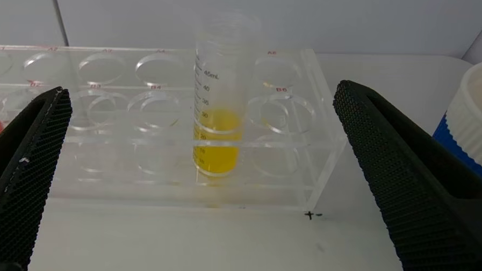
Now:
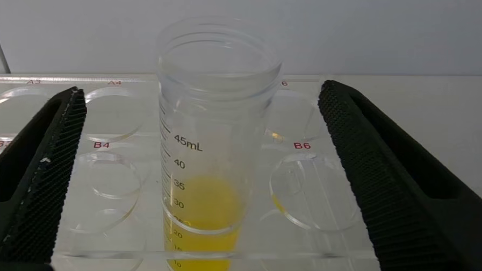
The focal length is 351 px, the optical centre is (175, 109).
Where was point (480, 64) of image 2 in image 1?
[444, 45]
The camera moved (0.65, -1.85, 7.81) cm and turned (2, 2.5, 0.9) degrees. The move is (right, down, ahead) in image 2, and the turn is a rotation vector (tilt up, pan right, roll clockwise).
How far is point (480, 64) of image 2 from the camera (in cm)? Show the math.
In image 1: (444, 45)
Lens distortion: small
With the camera's turn undone = (444, 45) rotated by (-2, -2.5, -0.9) degrees = (418, 55)
Disparity in x = 418 - 480 = -62 px
Pixels from centre = 418 - 175 = 243 px
Depth = (focal length * move right - pixels from centre * move ahead) / disparity = (351 * 0.65 - 243 * 7.81) / (-62) = (228.15 - 1897.83) / (-62) = -1669.68 / (-62) = 26.9 cm
